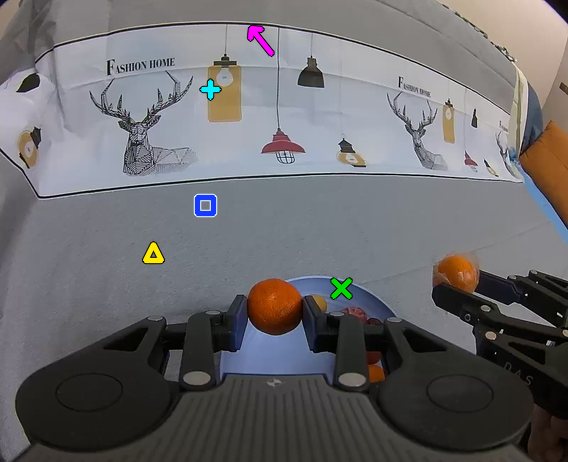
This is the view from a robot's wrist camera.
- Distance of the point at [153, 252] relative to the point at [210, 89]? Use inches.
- about 12.1 inches
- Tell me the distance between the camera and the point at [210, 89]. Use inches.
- about 16.1 inches
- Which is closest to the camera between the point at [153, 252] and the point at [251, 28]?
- the point at [153, 252]
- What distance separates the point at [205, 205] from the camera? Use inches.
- about 14.0 inches
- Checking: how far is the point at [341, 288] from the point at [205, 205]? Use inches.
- about 8.3 inches
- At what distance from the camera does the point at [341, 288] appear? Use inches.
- about 11.2 inches
